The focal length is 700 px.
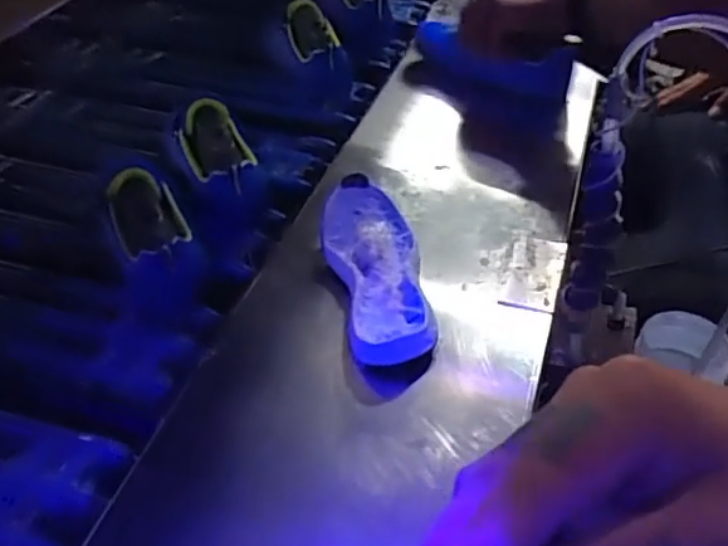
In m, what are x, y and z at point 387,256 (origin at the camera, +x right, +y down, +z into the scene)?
(0.020, -0.014, 0.574)

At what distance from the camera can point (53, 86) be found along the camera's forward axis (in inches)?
34.84

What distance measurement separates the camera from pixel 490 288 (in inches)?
22.08

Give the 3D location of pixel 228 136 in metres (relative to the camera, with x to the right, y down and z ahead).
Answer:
(-0.128, -0.128, 0.662)

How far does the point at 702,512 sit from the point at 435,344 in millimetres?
329

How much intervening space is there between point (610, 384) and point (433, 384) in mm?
297

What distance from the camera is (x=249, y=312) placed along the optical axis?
0.547m

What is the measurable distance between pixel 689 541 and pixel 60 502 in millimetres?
419

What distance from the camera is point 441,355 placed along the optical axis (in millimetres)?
509

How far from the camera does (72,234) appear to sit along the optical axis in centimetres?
67.2

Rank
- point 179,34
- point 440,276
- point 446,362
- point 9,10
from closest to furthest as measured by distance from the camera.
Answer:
point 446,362 → point 440,276 → point 9,10 → point 179,34

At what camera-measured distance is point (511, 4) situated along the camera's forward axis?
0.706 metres

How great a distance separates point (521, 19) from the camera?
70.5 cm

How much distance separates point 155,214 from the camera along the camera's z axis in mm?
569

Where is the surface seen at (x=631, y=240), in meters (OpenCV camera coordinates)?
(0.287, -0.034, 0.744)

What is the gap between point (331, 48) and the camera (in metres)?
0.816

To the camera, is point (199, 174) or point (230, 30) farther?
point (230, 30)

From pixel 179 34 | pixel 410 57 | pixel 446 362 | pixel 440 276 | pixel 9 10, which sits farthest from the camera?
pixel 179 34

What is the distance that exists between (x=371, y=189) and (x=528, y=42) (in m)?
0.254

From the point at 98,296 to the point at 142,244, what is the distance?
85 mm

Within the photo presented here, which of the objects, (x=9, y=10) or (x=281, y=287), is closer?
(x=281, y=287)

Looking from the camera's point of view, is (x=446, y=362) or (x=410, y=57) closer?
(x=446, y=362)

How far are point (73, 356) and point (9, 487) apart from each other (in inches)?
4.67
